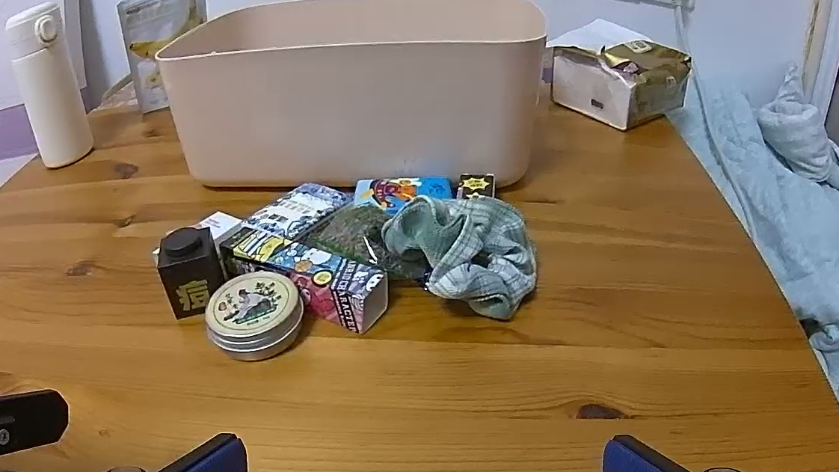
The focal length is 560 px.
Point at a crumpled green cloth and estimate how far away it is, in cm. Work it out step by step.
Pixel: (472, 253)
Edge pixels: (396, 215), (537, 279)
Span in the image = sqrt((537 - 396)^2 + (279 - 215)^2) = 155 px
True span ≈ 8.6 cm
Depth = focal length * true span / span in the image = 560 * 8.6 / 155 = 31.1 cm
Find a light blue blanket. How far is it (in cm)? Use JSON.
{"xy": [790, 204], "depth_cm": 50.7}
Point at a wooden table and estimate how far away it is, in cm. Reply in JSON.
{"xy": [625, 309], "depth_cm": 31.1}
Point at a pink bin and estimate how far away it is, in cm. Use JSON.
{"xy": [356, 99], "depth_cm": 35.4}
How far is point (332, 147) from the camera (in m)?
0.38
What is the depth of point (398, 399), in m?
0.27
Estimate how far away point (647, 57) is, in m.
0.50
